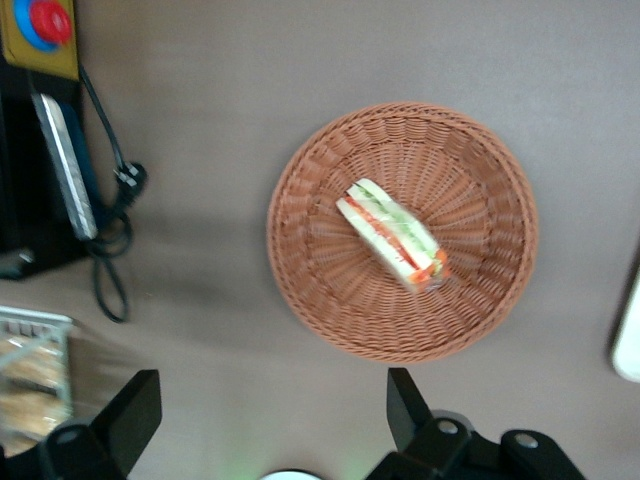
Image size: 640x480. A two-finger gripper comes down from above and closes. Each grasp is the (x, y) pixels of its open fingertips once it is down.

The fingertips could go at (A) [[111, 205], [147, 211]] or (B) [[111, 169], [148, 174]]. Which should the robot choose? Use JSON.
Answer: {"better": "B", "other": "misses"}

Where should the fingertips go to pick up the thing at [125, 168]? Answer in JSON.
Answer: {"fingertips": [[113, 175], [146, 184]]}

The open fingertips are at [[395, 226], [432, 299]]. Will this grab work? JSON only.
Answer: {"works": false, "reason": "slips"}

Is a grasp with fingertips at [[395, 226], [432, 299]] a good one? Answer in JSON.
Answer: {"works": false, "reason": "slips"}

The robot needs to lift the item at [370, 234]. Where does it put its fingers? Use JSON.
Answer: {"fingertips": [[374, 267], [427, 215]]}

